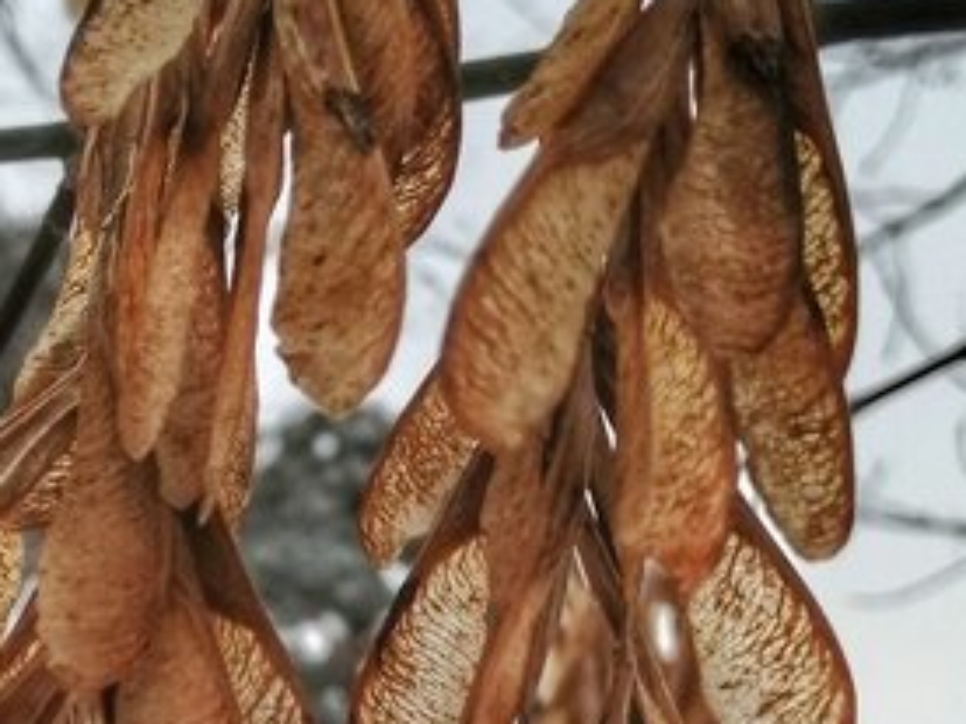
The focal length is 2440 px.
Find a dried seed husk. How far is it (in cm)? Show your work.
Position in the image: (246, 281)
Endpoints: (229, 522), (267, 33)
Span in the image = √((267 - 229)² + (522 - 33)²) = 490 px
Physical span ≈ 3.8 cm
Depth = focal length × physical span / span in the image = 2440 × 3.8 / 490 = 18.9 cm
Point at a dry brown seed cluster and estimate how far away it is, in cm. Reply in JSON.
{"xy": [138, 470], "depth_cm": 18.9}
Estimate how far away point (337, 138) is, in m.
0.191
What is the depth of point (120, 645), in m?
0.185
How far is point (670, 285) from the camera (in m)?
0.185
